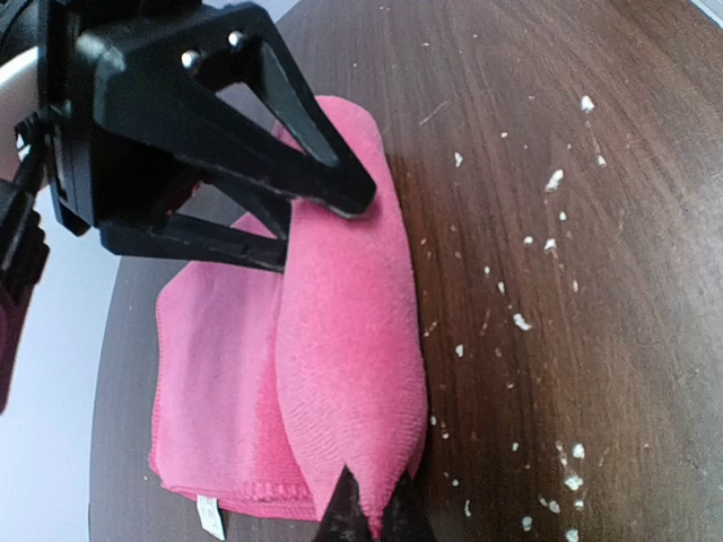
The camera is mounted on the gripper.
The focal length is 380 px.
<question>Taking the white label at column 207, row 505 as reference, does the pink towel at column 337, row 344 lie to the right or left of it in the picture?
Options: left | right</question>
<answer>right</answer>
<question>which way does the white label at column 207, row 505 move in the image to get to the pink towel at column 337, row 344, up or down?
Options: up | down</question>
<answer>up</answer>
<question>Would getting the white label at column 207, row 505 to the pink towel at column 337, row 344 involve moving it closer to the camera or farther from the camera?
Options: closer | farther</question>
<answer>closer</answer>
